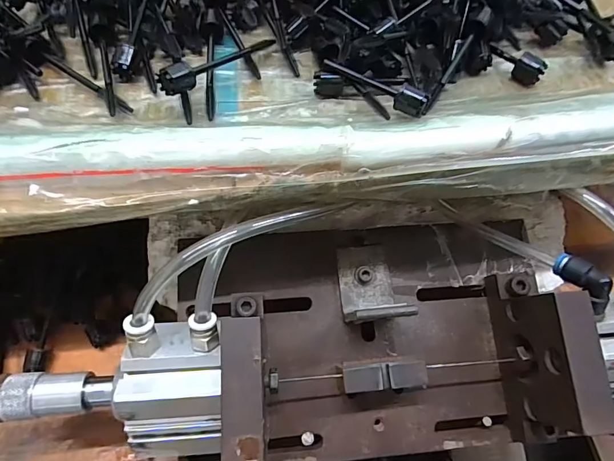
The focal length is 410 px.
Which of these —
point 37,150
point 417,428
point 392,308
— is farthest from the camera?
point 417,428

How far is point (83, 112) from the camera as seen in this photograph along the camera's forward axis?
231 millimetres

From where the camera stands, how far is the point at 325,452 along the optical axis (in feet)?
0.84

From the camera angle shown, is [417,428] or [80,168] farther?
[417,428]

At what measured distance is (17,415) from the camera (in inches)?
8.42

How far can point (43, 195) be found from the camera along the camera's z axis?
7.85 inches

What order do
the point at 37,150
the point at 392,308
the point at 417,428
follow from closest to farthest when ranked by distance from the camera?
the point at 37,150, the point at 392,308, the point at 417,428

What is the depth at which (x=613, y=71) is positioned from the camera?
27.4cm

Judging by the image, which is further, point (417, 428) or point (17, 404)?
point (417, 428)

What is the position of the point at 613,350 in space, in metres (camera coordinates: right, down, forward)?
(0.164, 0.064, 0.219)

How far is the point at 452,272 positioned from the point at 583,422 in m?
0.11

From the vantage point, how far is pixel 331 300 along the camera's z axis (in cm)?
27.9

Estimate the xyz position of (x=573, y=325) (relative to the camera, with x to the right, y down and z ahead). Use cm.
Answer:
(13.9, 4.9, 21.4)

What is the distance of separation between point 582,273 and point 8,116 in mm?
324

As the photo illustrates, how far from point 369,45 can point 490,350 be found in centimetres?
21.2

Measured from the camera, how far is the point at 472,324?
28.2cm

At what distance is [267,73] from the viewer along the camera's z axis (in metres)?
0.26

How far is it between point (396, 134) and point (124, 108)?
0.496 ft

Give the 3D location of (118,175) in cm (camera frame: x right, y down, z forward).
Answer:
(-9.1, -2.7, 20.0)

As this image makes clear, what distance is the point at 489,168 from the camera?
8.80 inches

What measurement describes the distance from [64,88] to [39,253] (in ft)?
0.46

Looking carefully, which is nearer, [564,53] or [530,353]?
[530,353]
